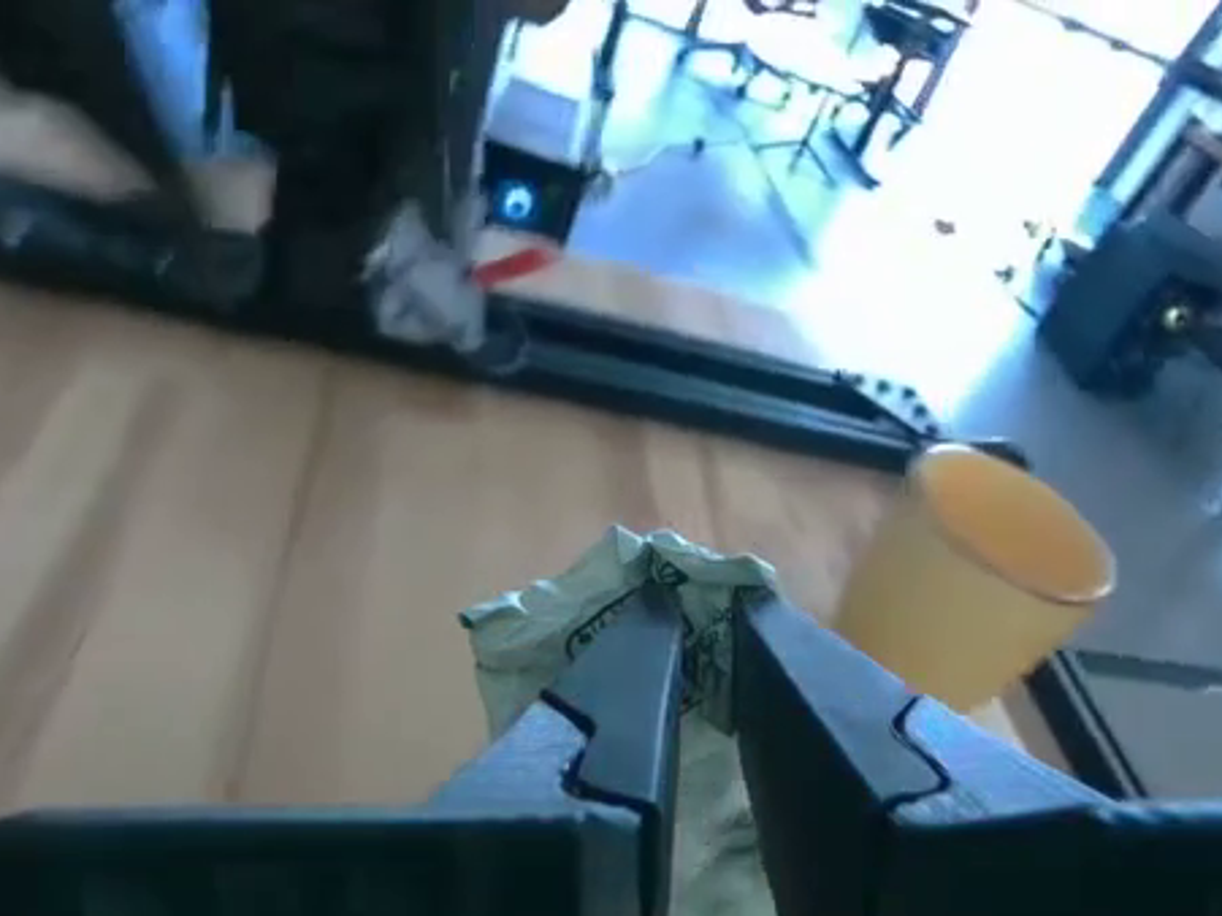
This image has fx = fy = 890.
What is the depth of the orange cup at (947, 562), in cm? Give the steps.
Real size ≈ 7.7 cm
Edge pixels: (885, 517), (1059, 643)
Size in pixels = √((1059 - 885)² + (643 - 517)²) = 215 px
Distance from the camera = focal length · real size / size in pixels = 890 · 7.7 / 215 = 31.9 cm
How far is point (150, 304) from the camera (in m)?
0.410
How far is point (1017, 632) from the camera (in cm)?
32.2
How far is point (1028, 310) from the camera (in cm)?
353.8
